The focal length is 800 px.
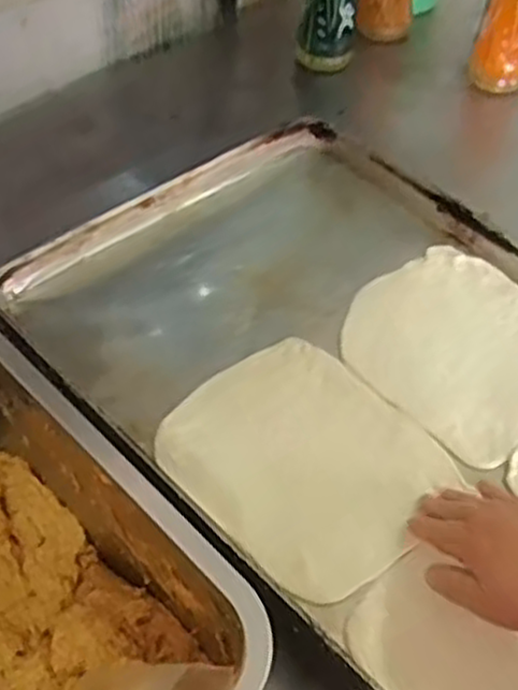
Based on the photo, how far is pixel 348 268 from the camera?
75.6 cm

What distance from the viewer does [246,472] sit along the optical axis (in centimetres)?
57.9

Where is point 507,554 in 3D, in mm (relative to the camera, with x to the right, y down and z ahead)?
(143, 121, 451)

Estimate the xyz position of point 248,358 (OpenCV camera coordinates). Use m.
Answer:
(-0.008, 0.012, 0.647)

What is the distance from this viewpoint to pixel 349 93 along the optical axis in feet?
3.65

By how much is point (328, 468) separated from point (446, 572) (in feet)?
0.43

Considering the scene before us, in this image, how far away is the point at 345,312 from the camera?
703 millimetres

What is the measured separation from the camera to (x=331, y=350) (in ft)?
2.20

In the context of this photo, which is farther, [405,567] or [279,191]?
[279,191]

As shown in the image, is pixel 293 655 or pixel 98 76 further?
pixel 98 76

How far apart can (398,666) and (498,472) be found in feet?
0.59

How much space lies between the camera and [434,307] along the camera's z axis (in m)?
0.71

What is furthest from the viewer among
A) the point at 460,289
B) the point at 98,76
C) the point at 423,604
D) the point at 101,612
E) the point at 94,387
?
the point at 98,76

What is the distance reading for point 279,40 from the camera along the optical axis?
1167mm

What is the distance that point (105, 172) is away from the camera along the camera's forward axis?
3.044 feet

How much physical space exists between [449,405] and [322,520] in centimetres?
15.1

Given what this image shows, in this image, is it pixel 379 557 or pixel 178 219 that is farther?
pixel 178 219

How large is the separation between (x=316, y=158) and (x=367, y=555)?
44.4 centimetres

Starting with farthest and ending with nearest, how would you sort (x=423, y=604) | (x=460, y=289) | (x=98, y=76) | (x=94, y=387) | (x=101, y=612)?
1. (x=98, y=76)
2. (x=460, y=289)
3. (x=94, y=387)
4. (x=423, y=604)
5. (x=101, y=612)

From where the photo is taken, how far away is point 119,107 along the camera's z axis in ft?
3.15

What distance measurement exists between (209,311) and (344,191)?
227mm

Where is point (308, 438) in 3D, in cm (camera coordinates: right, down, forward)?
(3.8, 7.1, 60.5)

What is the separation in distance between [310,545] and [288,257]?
0.29 metres
